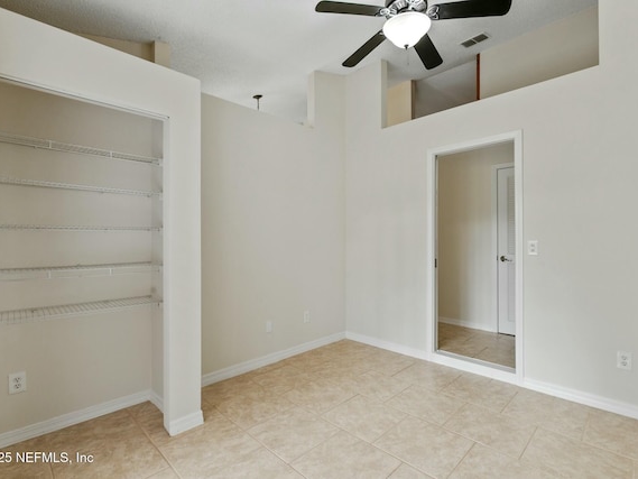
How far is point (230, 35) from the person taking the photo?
304 centimetres

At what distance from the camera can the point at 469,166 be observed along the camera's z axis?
460 cm

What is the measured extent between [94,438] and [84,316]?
2.68 feet

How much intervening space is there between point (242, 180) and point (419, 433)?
259cm

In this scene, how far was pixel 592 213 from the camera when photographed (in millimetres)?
2469

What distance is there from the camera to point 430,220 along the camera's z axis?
3.43 m

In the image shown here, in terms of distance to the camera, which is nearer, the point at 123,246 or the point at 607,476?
the point at 607,476

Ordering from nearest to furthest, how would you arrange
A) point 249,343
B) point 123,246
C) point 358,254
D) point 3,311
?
1. point 3,311
2. point 123,246
3. point 249,343
4. point 358,254

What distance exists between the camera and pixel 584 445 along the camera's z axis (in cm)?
202

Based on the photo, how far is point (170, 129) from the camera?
7.50 feet

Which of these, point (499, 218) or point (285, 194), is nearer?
point (285, 194)

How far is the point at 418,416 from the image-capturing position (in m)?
2.40

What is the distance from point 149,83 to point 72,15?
4.01 ft

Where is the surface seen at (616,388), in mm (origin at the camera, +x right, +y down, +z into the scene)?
(2196, 1101, 2368)

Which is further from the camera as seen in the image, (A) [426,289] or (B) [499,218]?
(B) [499,218]

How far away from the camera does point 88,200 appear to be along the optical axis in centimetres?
250

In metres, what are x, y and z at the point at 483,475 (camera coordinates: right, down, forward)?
(0.92, 1.31, 1.81)

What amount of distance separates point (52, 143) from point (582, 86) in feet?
12.5

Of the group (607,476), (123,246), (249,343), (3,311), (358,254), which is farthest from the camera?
(358,254)

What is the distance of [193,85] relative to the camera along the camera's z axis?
2.40 meters

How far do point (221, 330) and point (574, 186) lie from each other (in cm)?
325

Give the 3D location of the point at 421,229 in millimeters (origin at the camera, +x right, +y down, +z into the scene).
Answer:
(1103, -108, 3521)

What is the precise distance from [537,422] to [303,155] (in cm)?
322
